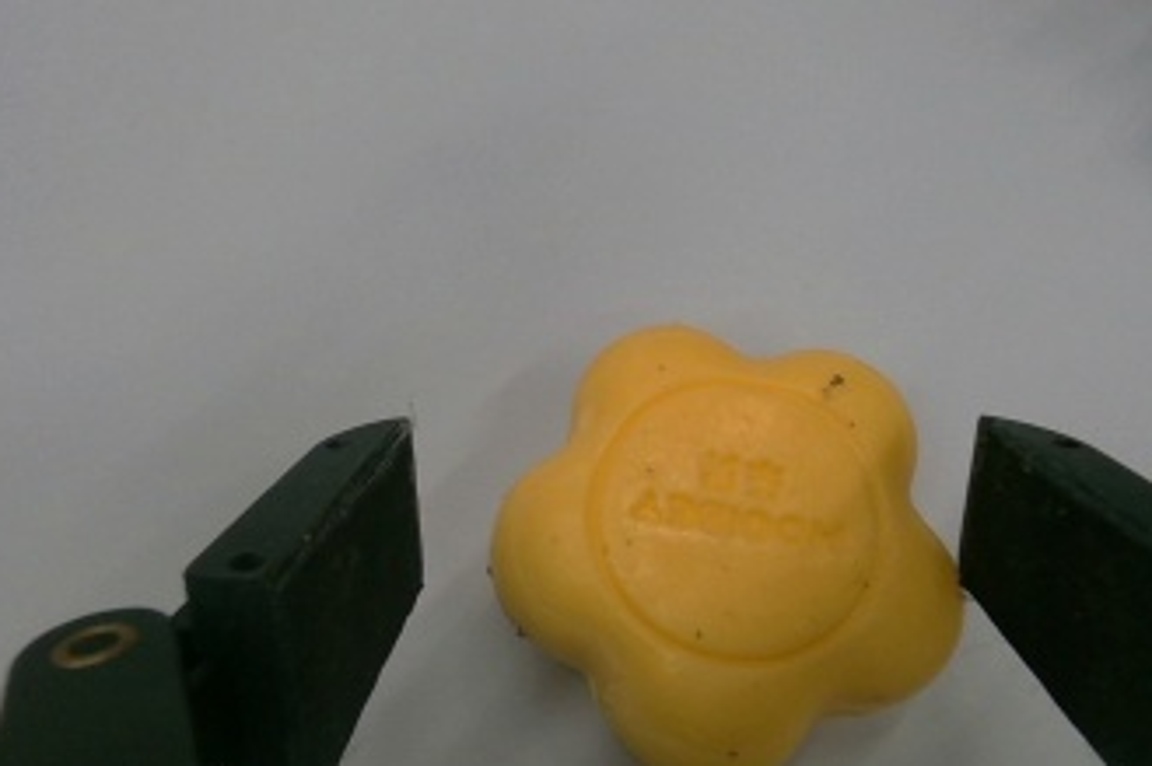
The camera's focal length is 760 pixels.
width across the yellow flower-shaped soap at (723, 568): 6 cm
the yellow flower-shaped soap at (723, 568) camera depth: 10 cm
